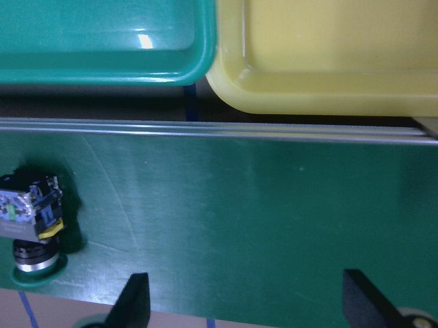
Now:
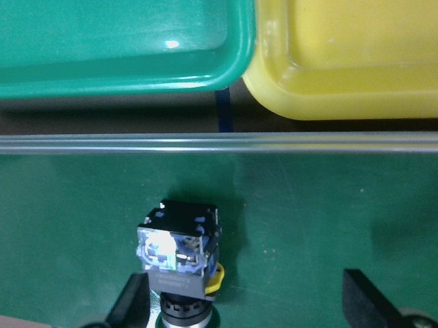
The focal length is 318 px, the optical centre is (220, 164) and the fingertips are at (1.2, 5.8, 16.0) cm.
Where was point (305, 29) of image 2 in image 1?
[259, 38]
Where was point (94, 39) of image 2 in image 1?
[76, 34]
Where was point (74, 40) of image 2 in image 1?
[57, 34]
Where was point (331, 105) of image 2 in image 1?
[277, 102]
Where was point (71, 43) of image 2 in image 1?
[54, 36]
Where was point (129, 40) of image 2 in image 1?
[107, 37]
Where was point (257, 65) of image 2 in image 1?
[218, 66]
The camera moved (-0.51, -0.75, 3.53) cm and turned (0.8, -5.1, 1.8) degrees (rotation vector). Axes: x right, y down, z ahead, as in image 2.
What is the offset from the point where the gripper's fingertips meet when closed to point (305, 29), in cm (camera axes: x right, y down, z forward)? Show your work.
In image 1: (259, 38)
Lens distortion: small
With the camera's turn undone = (259, 38) rotated by (-0.8, 5.1, -1.8) degrees = (284, 40)
Parallax in x = 284 - 305 = -21 px
Pixels from centre = 284 - 220 = 64 px
Depth = (focal length · move right - pixels from centre · move ahead) / parallax = (318 · (-0.51) - 64 · 3.53) / (-21) = (-162.18 - 225.92) / (-21) = -388.1 / (-21) = 18.5 cm
Right of the camera = (x - centre x) · depth / focal length = (305 - 220) · 18.5 / 318 = 4.9 cm
Down from the camera = (y - centre y) · depth / focal length = (29 - 164) · 18.5 / 318 = -7.9 cm
Offset = (right, down, depth) - fingertips = (4.9, -7.9, 18.5) - (1.2, 5.8, 16.0) = (3.7, -13.7, 2.5) cm
Would closing now pinch that exact spot? no
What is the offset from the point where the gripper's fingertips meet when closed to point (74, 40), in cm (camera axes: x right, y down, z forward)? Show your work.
In image 1: (57, 34)
Lens distortion: small
With the camera's turn undone = (57, 34) rotated by (-0.8, 5.1, -1.8) degrees = (88, 49)
Parallax in x = 88 - 74 = 14 px
Pixels from centre = 88 - 220 = -132 px
Depth = (focal length · move right - pixels from centre · move ahead) / parallax = (318 · (-0.51) - (-132) · 3.53) / 14 = (-162.18 - (-465.96)) / 14 = 303.78 / 14 = 21.7 cm
Right of the camera = (x - centre x) · depth / focal length = (74 - 220) · 21.7 / 318 = -10.0 cm
Down from the camera = (y - centre y) · depth / focal length = (40 - 164) · 21.7 / 318 = -8.5 cm
Offset = (right, down, depth) - fingertips = (-10.0, -8.5, 21.7) - (1.2, 5.8, 16.0) = (-11.2, -14.3, 5.7) cm
Would closing now pinch that exact spot? no
